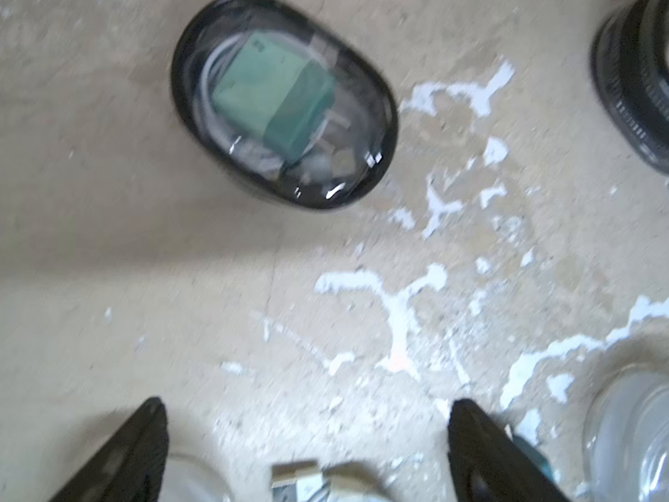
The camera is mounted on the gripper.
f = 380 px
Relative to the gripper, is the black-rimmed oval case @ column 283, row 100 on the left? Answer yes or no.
yes
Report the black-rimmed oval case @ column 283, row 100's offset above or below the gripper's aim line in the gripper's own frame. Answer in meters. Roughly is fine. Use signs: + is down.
-0.05
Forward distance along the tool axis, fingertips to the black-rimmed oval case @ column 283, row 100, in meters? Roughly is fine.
0.11
